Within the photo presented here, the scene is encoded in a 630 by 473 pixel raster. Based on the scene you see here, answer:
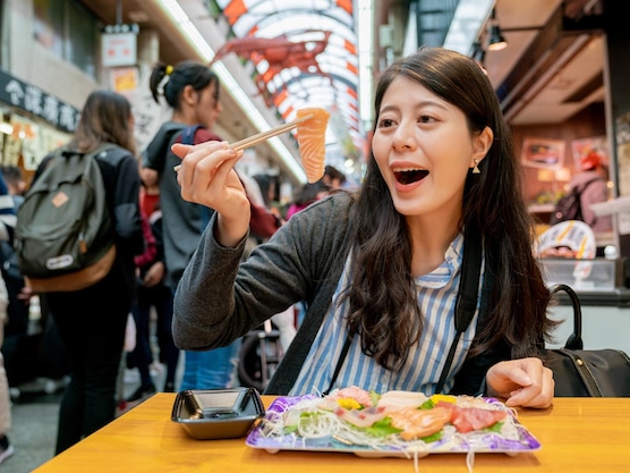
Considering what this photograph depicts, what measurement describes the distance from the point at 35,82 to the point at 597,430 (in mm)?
9055

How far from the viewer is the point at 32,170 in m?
7.54

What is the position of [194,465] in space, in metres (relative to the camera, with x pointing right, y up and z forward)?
(-0.17, -0.31, 0.79)

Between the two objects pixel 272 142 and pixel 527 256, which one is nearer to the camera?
pixel 527 256

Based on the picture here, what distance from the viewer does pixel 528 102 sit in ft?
24.5

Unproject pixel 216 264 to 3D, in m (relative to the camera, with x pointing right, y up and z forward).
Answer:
(-0.20, -0.06, 1.17)

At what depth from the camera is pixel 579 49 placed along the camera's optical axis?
5.32m

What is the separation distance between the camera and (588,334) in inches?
120

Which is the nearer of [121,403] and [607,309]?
[607,309]

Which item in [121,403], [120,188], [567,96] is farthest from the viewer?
[567,96]

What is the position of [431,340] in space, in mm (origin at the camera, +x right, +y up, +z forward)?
(283, -254, 1405)

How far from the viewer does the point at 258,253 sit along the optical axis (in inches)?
57.4

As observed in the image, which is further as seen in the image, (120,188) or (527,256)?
(120,188)

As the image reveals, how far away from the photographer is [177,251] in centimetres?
241

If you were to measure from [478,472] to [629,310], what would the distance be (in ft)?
8.72

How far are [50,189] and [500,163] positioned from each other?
1.85m

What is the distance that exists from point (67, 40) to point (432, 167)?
966cm

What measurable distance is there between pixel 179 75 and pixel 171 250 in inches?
31.3

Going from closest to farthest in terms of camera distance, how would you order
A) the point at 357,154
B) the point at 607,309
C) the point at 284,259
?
1. the point at 284,259
2. the point at 607,309
3. the point at 357,154

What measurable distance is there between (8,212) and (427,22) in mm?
5488

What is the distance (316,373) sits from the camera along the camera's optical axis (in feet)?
4.72

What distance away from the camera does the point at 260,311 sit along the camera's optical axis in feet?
4.61

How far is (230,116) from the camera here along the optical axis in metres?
15.1
